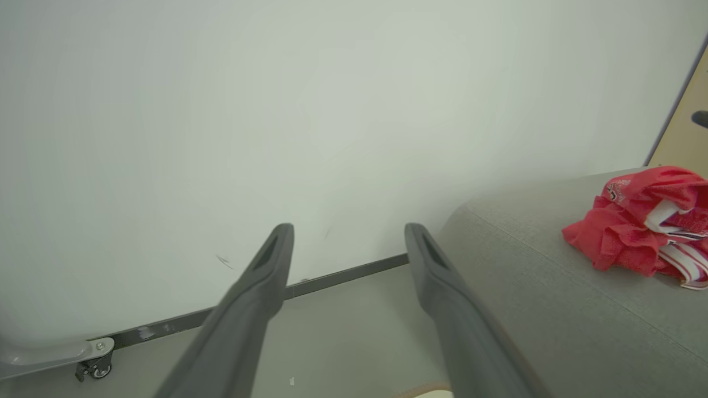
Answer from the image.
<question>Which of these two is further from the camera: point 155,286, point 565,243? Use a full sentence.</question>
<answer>In this photo, of point 155,286 and point 565,243, the more distant one is point 155,286.</answer>
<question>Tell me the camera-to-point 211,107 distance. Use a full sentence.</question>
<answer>The estimated depth of point 211,107 from the camera is 0.484 meters.</answer>
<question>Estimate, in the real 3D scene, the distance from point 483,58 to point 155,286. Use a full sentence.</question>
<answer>From point 483,58 to point 155,286 it is 0.911 meters.</answer>
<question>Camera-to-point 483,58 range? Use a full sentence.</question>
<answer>The depth of point 483,58 is 0.671 meters.</answer>
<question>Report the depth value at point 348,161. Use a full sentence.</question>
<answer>Point 348,161 has a depth from the camera of 0.648 meters.</answer>
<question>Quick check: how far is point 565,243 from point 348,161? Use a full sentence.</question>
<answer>Going straight from point 565,243 to point 348,161 covers 0.441 meters.</answer>
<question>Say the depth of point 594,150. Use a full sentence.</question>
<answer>In this image, the depth of point 594,150 is roughly 1.110 meters.</answer>
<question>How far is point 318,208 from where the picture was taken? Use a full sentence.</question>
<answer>From the lens, point 318,208 is about 0.674 meters away.</answer>
